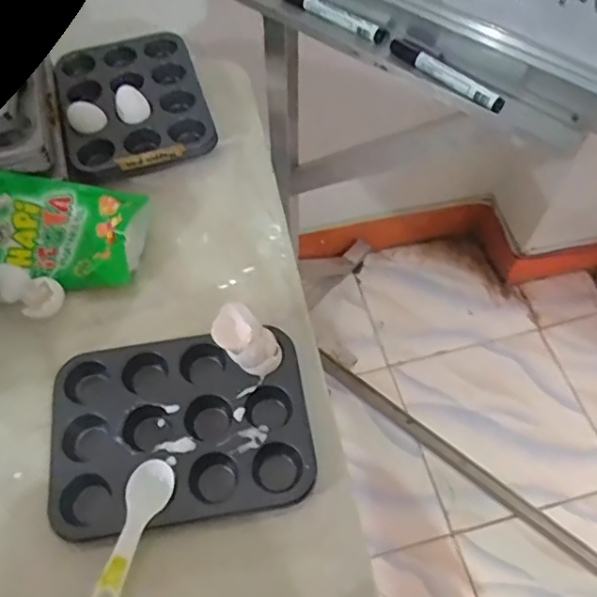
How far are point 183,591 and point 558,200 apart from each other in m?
1.176

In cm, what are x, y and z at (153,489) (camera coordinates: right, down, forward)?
(-13.3, 17.5, 53.8)

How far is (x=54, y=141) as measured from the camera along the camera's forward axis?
0.734 metres

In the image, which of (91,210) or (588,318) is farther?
(588,318)

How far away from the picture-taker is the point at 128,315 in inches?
26.68

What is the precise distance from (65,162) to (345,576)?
0.577m

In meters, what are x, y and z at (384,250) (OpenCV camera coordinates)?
(0.231, -0.128, 1.595)

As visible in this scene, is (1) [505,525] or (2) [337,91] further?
(1) [505,525]

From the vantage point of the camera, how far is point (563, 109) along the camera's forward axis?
579 mm

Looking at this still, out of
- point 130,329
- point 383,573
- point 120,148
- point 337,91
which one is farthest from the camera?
point 383,573

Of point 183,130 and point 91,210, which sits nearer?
point 91,210

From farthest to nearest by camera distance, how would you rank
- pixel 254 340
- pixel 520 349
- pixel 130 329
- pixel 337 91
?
1. pixel 520 349
2. pixel 337 91
3. pixel 130 329
4. pixel 254 340

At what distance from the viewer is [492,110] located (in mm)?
581

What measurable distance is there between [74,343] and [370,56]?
44.5 centimetres

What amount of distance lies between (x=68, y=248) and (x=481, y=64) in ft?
1.625

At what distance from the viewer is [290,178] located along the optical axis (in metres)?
0.956

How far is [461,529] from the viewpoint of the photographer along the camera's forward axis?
1227 mm

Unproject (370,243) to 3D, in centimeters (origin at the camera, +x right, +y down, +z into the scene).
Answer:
(19.2, -14.5, 158.5)

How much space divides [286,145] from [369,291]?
0.680 meters

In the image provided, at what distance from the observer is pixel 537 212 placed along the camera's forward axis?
1384 mm

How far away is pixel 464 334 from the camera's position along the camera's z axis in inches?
57.21

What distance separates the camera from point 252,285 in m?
0.681

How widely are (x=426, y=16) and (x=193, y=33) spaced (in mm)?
451
